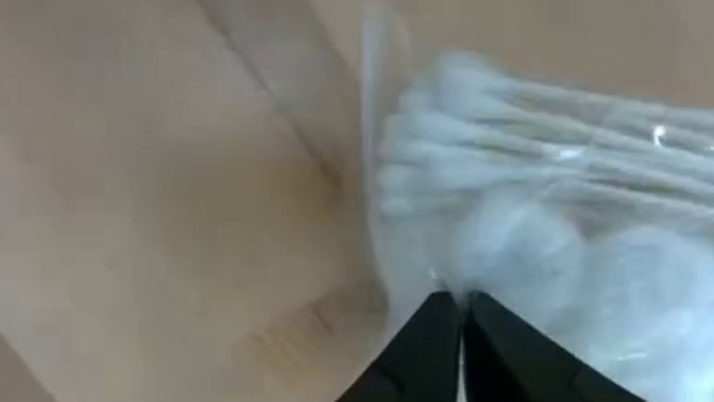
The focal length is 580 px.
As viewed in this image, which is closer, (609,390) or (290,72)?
(609,390)

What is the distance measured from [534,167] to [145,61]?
0.271 ft

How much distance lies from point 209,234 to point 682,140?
0.102 metres

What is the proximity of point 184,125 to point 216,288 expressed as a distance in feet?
0.120

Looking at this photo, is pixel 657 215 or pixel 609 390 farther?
pixel 657 215

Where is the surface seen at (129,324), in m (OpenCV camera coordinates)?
(-0.052, 0.028, 0.138)

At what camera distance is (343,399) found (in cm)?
6.6

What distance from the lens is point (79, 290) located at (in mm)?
137

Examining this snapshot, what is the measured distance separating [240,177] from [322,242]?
2.2 cm

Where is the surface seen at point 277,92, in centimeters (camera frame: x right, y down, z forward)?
(-1.6, -2.2, 12.4)

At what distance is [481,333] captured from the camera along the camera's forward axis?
8.7cm

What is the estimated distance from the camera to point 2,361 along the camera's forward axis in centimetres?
14.2

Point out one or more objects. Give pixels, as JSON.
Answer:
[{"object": "clear-wrapped packet", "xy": [614, 211]}]

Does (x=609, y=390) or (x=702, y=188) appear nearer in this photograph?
(x=609, y=390)

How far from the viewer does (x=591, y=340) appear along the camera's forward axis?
0.390 feet

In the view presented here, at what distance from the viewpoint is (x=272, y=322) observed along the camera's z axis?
0.442 ft

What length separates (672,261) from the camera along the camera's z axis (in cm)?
11.6

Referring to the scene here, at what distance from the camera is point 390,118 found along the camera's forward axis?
0.399 ft
